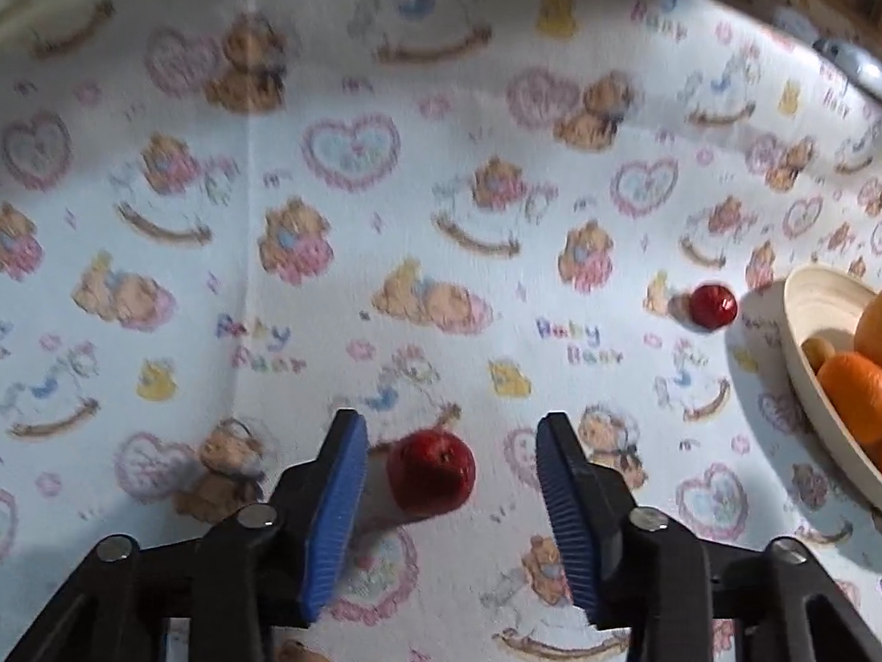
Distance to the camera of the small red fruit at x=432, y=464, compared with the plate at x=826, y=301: closer.
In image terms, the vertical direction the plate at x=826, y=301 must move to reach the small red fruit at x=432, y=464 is down.
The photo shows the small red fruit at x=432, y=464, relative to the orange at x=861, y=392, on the left.
